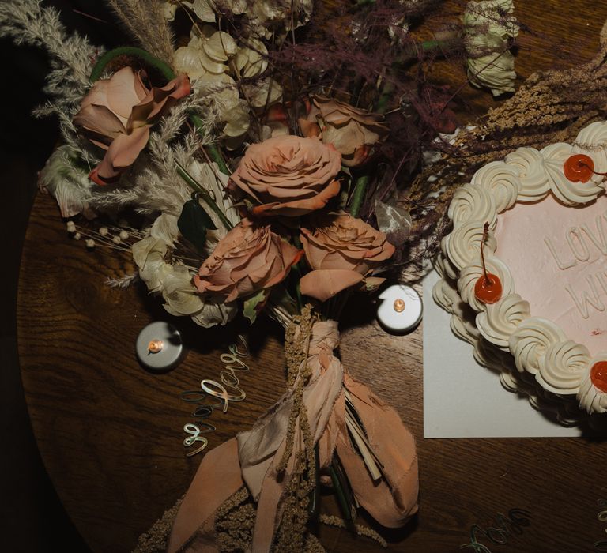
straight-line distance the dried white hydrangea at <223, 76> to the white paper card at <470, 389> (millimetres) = 300
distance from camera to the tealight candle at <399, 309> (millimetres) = 709
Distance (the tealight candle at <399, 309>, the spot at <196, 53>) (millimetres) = 246
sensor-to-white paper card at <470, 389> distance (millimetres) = 700
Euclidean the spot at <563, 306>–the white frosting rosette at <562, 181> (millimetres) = 91
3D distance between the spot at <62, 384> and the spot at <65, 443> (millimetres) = 47
